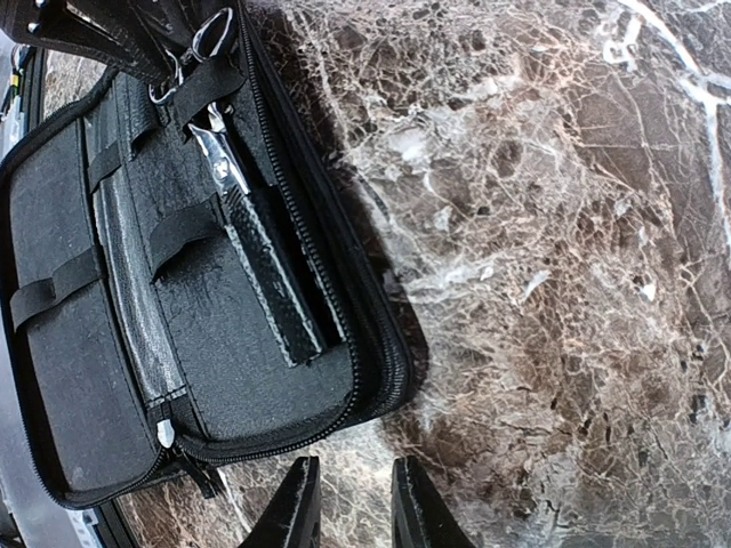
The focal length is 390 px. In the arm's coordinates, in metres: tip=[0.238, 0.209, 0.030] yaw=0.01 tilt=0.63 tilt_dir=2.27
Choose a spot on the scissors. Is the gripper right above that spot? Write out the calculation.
Scissors: pixel (223, 159)
Going straight down, the gripper lands at: (356, 473)
Offset right in the image ≈ -0.054 m
Offset up in the image ≈ 0.094 m
Image right, in the arm's axes = (cos(yaw), sin(yaw)) = (cos(0.01), sin(0.01)) = (1.000, 0.010)
Image up, in the arm's axes = (-sin(yaw), cos(yaw)) = (-0.010, 1.000)
Move = offset right × image right + offset up × image up = -0.054 × (1.000, 0.010) + 0.094 × (-0.010, 1.000) = (-0.055, 0.093) m
Goal = tip + move = (0.238, 0.209) + (-0.055, 0.093) = (0.183, 0.302) m
Distance to move = √((-0.055)² + 0.093²) = 0.108 m
Lined up (within 0.02 m)? 0.108 ≥ 0.02, so no
